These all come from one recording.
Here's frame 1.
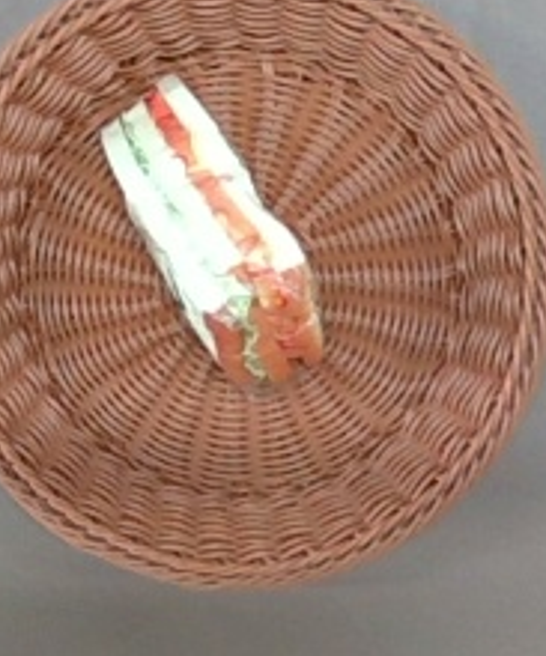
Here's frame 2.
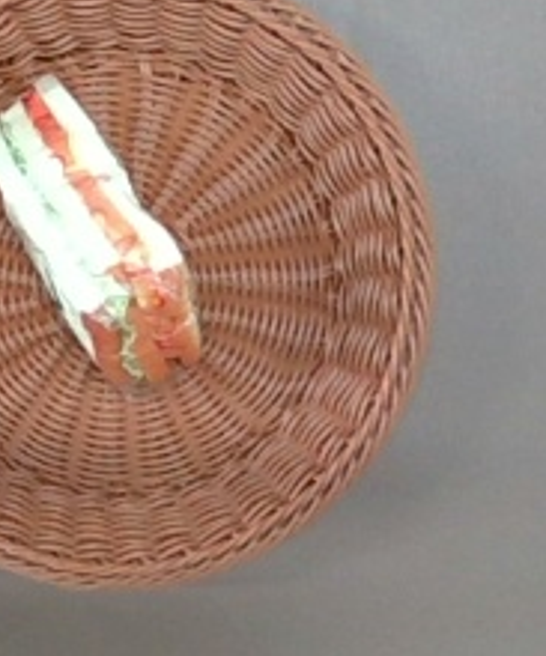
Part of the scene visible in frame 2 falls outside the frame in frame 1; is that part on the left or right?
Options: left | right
right
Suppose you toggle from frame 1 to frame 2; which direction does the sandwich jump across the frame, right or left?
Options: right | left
left
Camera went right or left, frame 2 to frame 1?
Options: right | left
left
